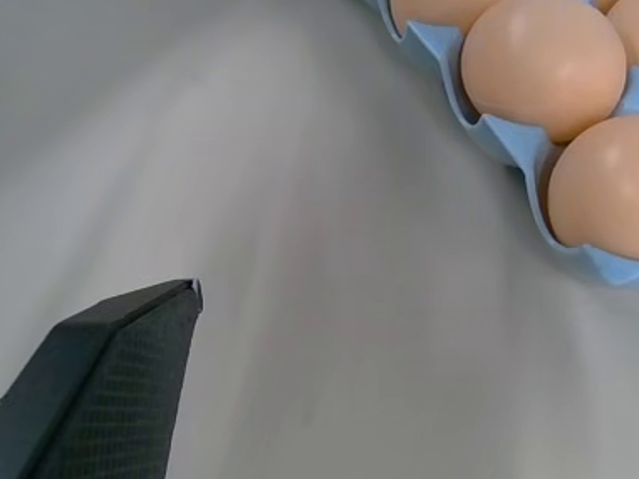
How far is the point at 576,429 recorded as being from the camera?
15.2 centimetres

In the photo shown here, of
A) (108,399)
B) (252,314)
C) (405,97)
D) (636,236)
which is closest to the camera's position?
(108,399)

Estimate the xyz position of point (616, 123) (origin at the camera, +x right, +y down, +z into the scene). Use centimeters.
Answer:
(7.2, -2.8, 15.4)

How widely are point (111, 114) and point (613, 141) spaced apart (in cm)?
16.3

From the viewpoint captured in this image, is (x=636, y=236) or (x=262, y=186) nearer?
(x=636, y=236)

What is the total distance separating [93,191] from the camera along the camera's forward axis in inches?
8.41

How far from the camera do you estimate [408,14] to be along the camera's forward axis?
20.6 cm

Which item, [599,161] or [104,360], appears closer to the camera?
[104,360]

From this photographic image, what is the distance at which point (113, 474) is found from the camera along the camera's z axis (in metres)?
0.07

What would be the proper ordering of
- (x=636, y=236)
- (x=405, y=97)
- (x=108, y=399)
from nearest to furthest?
(x=108, y=399), (x=636, y=236), (x=405, y=97)

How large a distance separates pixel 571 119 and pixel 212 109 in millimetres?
122

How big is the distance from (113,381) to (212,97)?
17.5 cm

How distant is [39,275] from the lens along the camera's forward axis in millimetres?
197

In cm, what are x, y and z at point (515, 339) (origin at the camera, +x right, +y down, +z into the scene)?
(5.2, 2.6, 17.0)

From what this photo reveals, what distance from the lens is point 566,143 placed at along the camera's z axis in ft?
0.57

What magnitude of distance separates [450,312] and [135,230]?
96 millimetres

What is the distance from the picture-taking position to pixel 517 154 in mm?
168

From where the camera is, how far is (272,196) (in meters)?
0.21

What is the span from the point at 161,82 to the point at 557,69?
140mm

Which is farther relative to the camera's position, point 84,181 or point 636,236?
point 84,181

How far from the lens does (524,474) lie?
146mm

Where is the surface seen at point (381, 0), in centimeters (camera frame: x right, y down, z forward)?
(2.1, -7.9, 21.9)

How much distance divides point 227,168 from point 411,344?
8.5 centimetres
